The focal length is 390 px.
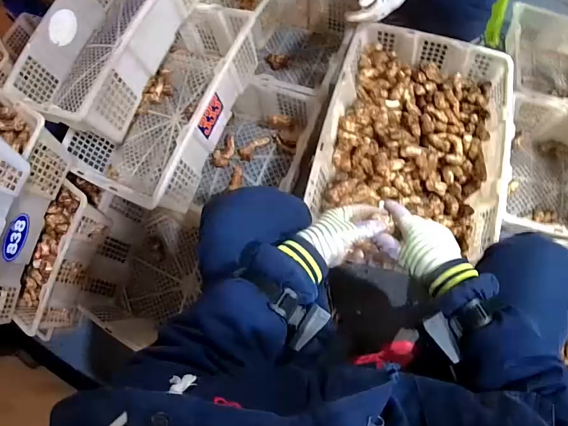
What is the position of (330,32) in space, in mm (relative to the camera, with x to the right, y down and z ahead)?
(131, -580, 1162)

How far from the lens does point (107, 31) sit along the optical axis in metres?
0.897

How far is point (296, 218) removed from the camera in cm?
61.4

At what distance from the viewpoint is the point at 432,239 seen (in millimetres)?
506

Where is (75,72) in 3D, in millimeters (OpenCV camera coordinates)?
(-583, -348, 897)

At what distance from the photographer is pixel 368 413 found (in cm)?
23.6

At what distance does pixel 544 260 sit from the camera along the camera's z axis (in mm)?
442

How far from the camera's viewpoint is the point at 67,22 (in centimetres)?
83.0

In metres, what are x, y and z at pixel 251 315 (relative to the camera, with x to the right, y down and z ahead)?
(-0.041, 0.118, 0.440)

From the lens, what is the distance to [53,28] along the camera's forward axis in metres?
0.802

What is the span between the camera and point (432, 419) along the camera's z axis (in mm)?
257

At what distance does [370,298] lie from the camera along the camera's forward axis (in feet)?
2.990
